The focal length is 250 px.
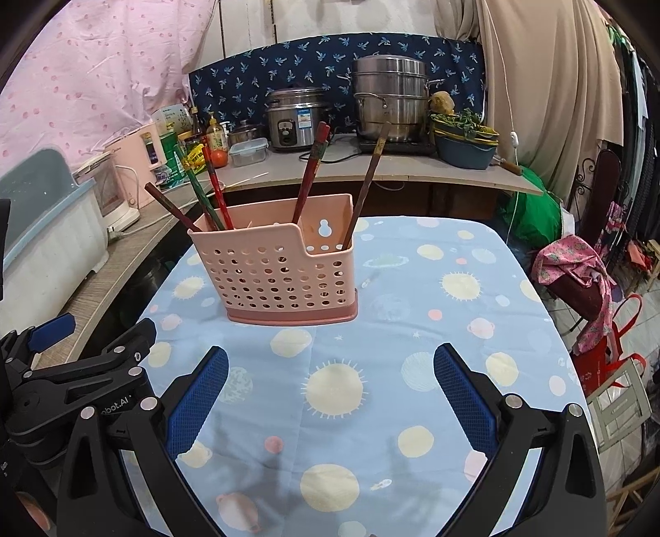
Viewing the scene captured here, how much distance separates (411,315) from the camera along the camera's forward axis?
12.76 inches

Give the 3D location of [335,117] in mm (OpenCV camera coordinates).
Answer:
(18, -784, 1076)

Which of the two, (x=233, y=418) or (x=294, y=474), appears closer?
(x=294, y=474)

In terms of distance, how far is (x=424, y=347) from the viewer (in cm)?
28.5

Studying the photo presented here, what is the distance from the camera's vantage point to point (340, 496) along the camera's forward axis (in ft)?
0.560

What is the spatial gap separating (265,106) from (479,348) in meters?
1.312

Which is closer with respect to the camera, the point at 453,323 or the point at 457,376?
the point at 457,376

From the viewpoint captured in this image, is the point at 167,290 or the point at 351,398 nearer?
the point at 351,398

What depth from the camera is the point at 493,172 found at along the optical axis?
718mm

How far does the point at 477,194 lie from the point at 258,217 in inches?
31.51

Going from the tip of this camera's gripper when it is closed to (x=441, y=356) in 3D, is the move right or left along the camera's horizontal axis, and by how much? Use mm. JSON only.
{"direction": "right", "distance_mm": 47}

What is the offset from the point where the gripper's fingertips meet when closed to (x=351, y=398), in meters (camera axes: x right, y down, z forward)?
(0.020, 0.092, 0.120)

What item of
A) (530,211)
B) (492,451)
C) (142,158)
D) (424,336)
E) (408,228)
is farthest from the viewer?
(530,211)

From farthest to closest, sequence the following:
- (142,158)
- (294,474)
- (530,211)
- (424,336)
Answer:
1. (530,211)
2. (142,158)
3. (424,336)
4. (294,474)

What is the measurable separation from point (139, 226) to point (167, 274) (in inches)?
7.29

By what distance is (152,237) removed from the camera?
44.7cm

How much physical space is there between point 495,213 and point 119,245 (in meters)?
1.248

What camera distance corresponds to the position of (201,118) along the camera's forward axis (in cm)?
104.1

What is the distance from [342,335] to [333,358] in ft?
0.116

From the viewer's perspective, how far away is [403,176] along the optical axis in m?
0.657

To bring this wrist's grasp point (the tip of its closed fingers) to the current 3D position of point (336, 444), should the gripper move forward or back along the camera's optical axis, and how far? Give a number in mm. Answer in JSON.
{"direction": "forward", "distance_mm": 83}

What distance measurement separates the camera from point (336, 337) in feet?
1.023

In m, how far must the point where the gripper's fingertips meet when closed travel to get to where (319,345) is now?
0.182

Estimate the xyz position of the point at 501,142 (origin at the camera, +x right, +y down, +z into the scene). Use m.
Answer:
(0.781, -0.621, 0.860)

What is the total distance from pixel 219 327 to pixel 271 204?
7.48 inches

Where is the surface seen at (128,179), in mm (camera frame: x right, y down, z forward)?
(-612, -293, 543)

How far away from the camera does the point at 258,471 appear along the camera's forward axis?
19.2 cm
